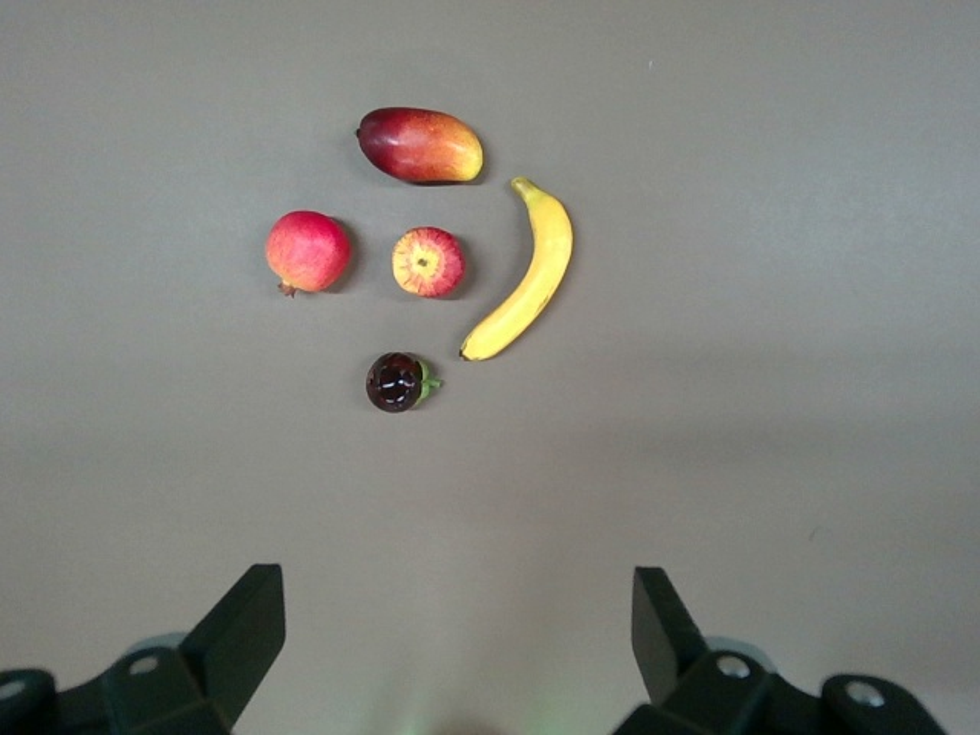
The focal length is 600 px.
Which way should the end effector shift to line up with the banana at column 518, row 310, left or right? Right.
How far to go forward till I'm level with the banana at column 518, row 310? 433mm.
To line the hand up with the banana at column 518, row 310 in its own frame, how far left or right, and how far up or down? Right: 33mm and up: 88mm.
